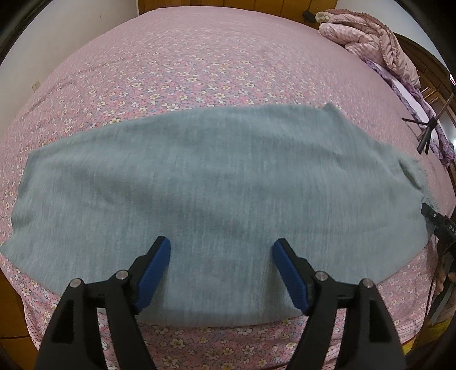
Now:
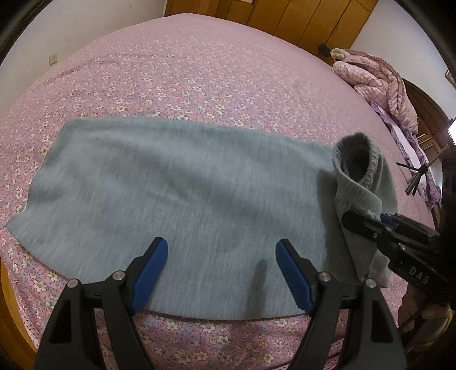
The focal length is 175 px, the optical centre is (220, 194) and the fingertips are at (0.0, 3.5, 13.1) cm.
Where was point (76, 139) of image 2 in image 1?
[37, 168]
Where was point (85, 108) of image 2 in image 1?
[45, 137]
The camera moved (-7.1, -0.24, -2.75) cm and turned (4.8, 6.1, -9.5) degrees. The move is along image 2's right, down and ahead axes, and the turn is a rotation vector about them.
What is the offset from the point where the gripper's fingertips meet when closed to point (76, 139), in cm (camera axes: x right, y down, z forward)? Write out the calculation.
Match in image 1: (37, 168)
Lens distortion: too large to triangulate
Depth ≈ 12.0 cm
Right of the camera ≈ -14.0 cm
Down from the camera ≈ -5.3 cm
Offset = (right, down, depth) − fingertips = (-14.0, -5.3, 12.0) − (0.0, 3.5, 13.1) = (-14.0, -8.8, -1.1) cm
Between the fingers? no
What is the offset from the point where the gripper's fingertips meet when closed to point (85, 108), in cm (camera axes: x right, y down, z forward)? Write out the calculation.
Match in image 1: (45, 137)
Lens distortion: too large to triangulate
Depth ≈ 14.1 cm
Right of the camera ≈ -15.8 cm
Down from the camera ≈ -10.0 cm
Offset = (right, down, depth) − fingertips = (-15.8, -10.0, 14.1) − (0.0, 3.5, 13.1) = (-15.8, -13.5, 1.0) cm
Between the fingers? no
